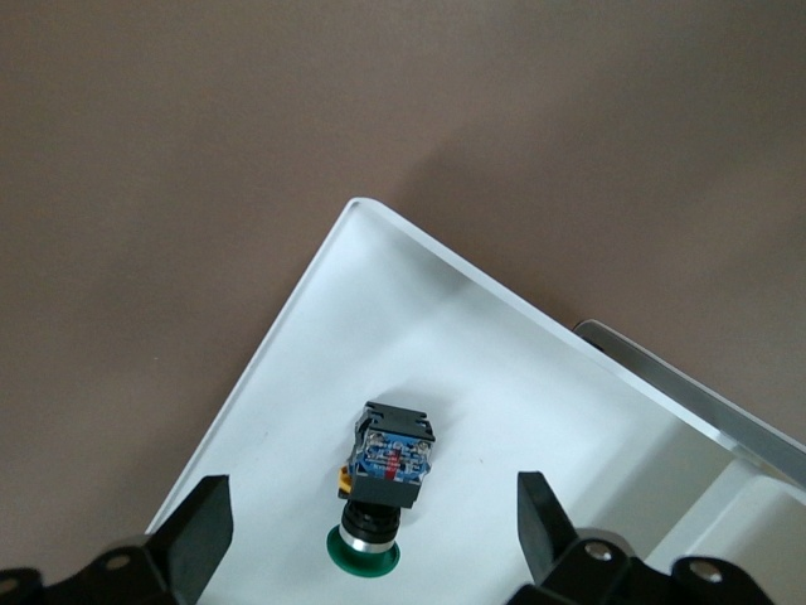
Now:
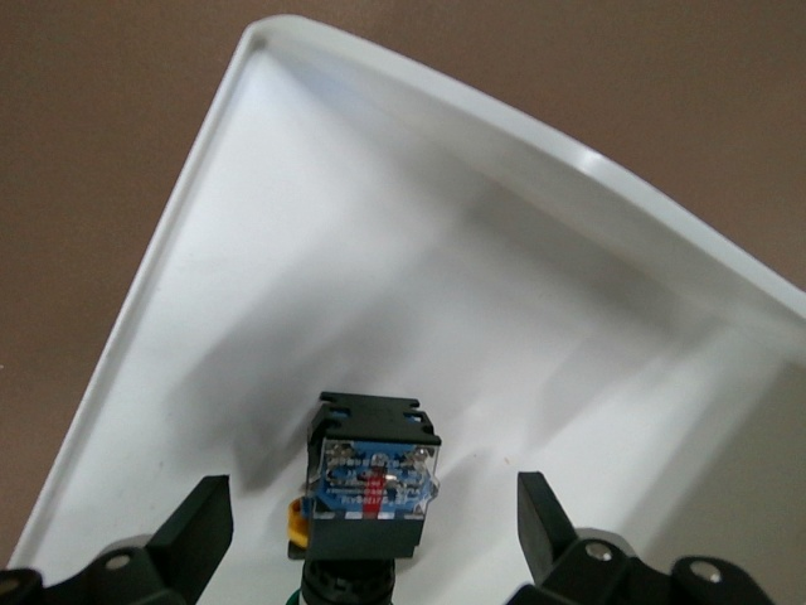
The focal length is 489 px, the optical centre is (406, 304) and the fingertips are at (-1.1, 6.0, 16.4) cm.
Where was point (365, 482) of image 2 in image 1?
[387, 457]
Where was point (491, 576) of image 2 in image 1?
[465, 536]
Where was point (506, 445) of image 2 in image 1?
[481, 449]
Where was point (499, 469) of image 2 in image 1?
[475, 464]
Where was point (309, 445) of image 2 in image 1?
[356, 432]
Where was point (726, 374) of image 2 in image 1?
[638, 422]
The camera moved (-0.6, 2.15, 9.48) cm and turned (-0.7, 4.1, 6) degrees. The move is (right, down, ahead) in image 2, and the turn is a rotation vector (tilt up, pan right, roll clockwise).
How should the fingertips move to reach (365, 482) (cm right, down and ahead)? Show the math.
In image 1: (387, 457)
Lens distortion: small
With the camera's turn undone = (387, 457) rotated by (0.7, -4.1, -6) degrees = (368, 454)
Shift in y = 454 − 482 = -28 px
Pixels from centre = 454 − 304 = 150 px
Depth = (focal length × move down − pixels from centre × move ahead) ÷ shift = (489 × 2.15 − 150 × 9.48) ÷ (-28) = (1051.35 − 1422) ÷ (-28) = -370.65 ÷ (-28) = 13.2 cm
Right of the camera = (x − centre x) × depth ÷ focal length = (365 − 406) × 13.2 ÷ 489 = -1.1 cm
Down from the camera = (y − centre y) × depth ÷ focal length = (482 − 304) × 13.2 ÷ 489 = 4.8 cm
From the fingertips = (right, down, depth) − fingertips = (-1.1, 4.8, 13.2) − (-1.1, 6.0, 16.4) = (0.0, -1.2, -3.2) cm
If I closed now, would that point be between the fingertips? maybe
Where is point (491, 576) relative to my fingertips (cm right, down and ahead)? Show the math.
In image 1: (465, 536)
Lens distortion: small
With the camera's turn undone = (465, 536) rotated by (0.7, -4.1, -6) degrees = (453, 521)
Shift in y = 521 − 576 = -55 px
Pixels from centre = 521 − 304 = 217 px
Depth = (focal length × move down − pixels from centre × move ahead) ÷ shift = (489 × 2.15 − 217 × 9.48) ÷ (-55) = (1051.35 − 2057.16) ÷ (-55) = -1005.81 ÷ (-55) = 18.3 cm
Right of the camera = (x − centre x) × depth ÷ focal length = (491 − 406) × 18.3 ÷ 489 = 3.2 cm
Down from the camera = (y − centre y) × depth ÷ focal length = (576 − 304) × 18.3 ÷ 489 = 10.2 cm
From the fingertips = (right, down, depth) − fingertips = (3.2, 10.2, 18.3) − (-1.1, 6.0, 16.4) = (4.3, 4.2, 1.9) cm
If I closed now, would that point be between the fingertips? no
